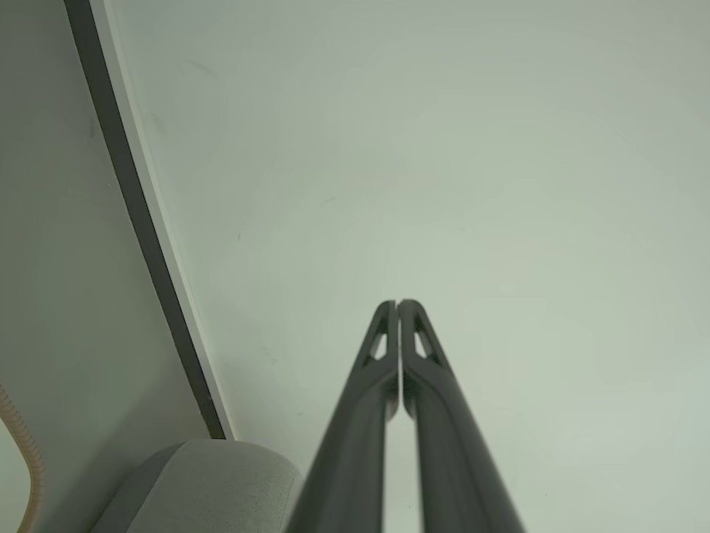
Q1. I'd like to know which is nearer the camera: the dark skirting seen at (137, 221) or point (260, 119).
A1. Point (260, 119).

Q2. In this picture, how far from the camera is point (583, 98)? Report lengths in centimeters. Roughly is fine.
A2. 53 centimeters.

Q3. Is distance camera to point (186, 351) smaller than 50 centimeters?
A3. No.

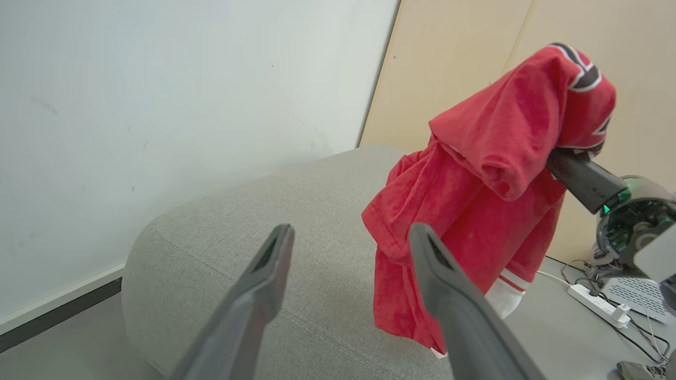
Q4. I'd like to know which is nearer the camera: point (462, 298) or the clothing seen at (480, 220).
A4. Point (462, 298).

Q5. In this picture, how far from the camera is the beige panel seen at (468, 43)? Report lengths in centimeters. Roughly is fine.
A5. 120 centimeters.

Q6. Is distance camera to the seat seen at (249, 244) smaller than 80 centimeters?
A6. Yes.

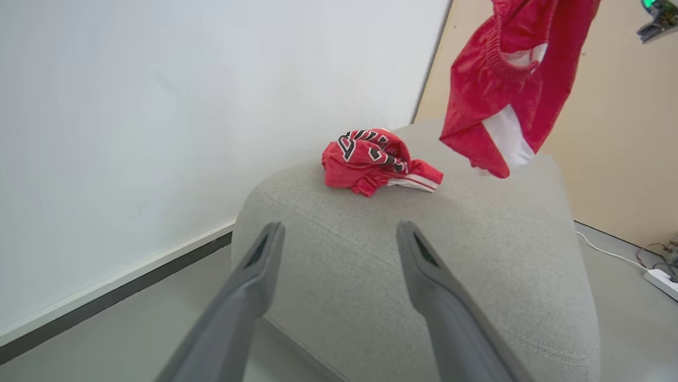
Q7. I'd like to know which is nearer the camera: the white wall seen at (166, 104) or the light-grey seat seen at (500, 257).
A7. The light-grey seat.

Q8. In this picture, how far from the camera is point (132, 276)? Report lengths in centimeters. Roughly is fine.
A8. 56 centimeters.

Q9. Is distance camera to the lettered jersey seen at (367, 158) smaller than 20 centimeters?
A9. No.

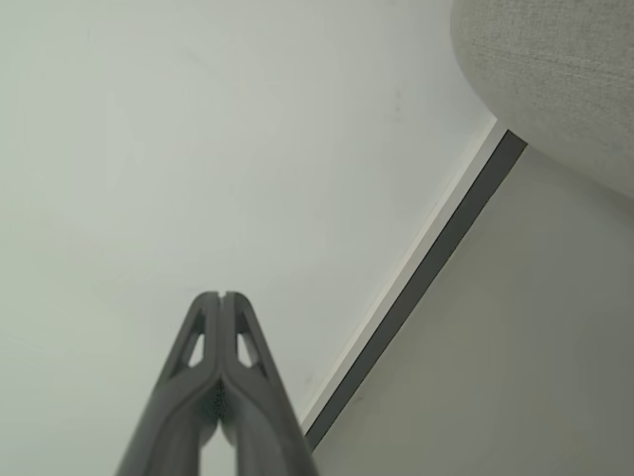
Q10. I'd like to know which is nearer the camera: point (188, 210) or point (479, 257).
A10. Point (188, 210).

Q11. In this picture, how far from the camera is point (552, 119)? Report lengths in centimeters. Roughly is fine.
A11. 32 centimeters.

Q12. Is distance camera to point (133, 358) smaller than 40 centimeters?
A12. No.

